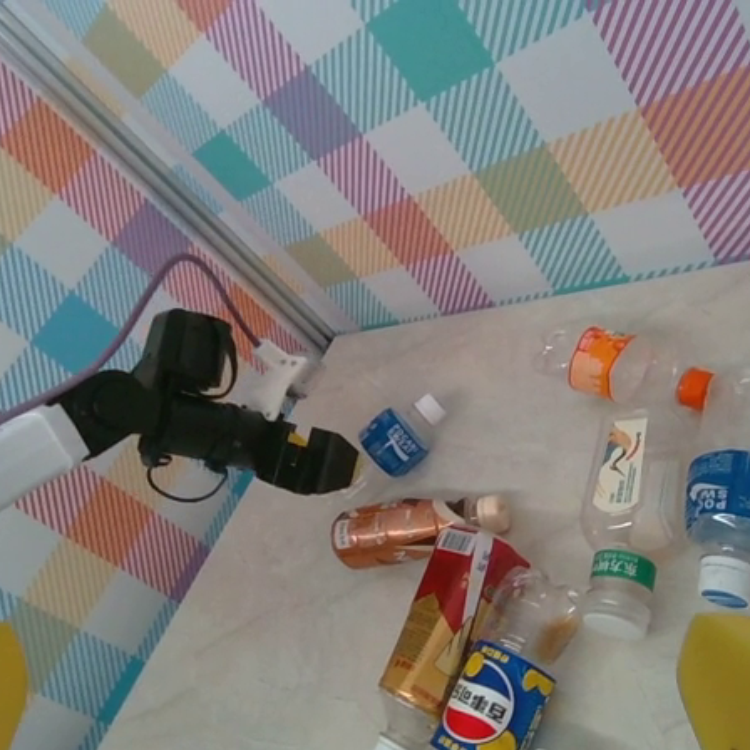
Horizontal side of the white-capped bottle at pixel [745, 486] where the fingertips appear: left
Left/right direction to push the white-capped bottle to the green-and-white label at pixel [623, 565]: left.
